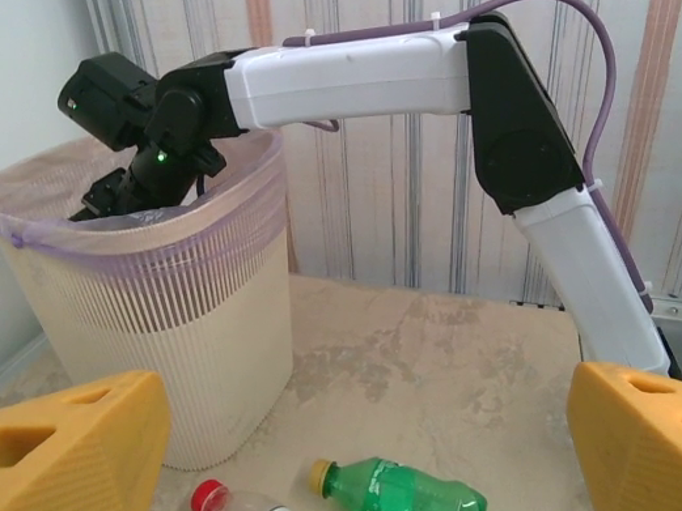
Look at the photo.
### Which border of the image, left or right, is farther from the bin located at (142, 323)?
Right.

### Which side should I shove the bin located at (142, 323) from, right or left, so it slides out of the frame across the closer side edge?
Right.

